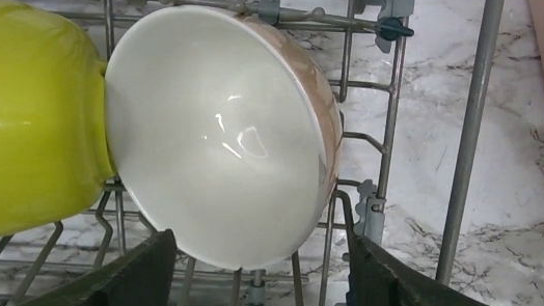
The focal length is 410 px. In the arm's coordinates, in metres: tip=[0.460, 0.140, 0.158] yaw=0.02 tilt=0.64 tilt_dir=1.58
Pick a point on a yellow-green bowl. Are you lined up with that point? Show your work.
Yellow-green bowl: pixel (25, 157)
Going straight down, the gripper lands at: (264, 207)
Error right in the picture: about -0.092 m
Error up in the picture: about 0.032 m
Picture right, in the arm's axes = (cos(yaw), sin(yaw)) = (cos(0.02), sin(0.02)) = (1.000, 0.020)
Picture up, in the arm's axes = (-sin(yaw), cos(yaw)) = (-0.020, 1.000)
Move = error right * picture right + error up * picture up = -0.092 * (1.000, 0.020) + 0.032 * (-0.020, 1.000) = (-0.093, 0.030) m
New position = tip + move = (0.460, 0.140) + (-0.093, 0.030) = (0.367, 0.170) m
Distance to move = sqrt((-0.093)^2 + 0.030^2) = 0.098 m
Lined up (within 0.02 m)? 0.098 >= 0.02, so no
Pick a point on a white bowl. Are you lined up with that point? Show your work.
White bowl: pixel (225, 131)
Going straight down, the gripper lands at: (264, 207)
Error right in the picture: about -0.020 m
Error up in the picture: about 0.035 m
Picture right, in the arm's axes = (cos(yaw), sin(yaw)) = (cos(0.02), sin(0.02)) = (1.000, 0.020)
Picture up, in the arm's axes = (-sin(yaw), cos(yaw)) = (-0.020, 1.000)
Move = error right * picture right + error up * picture up = -0.020 * (1.000, 0.020) + 0.035 * (-0.020, 1.000) = (-0.021, 0.035) m
New position = tip + move = (0.460, 0.140) + (-0.021, 0.035) = (0.439, 0.175) m
Distance to move = sqrt((-0.021)^2 + 0.035^2) = 0.041 m
Lined up (within 0.02 m)? 0.041 >= 0.02, so no
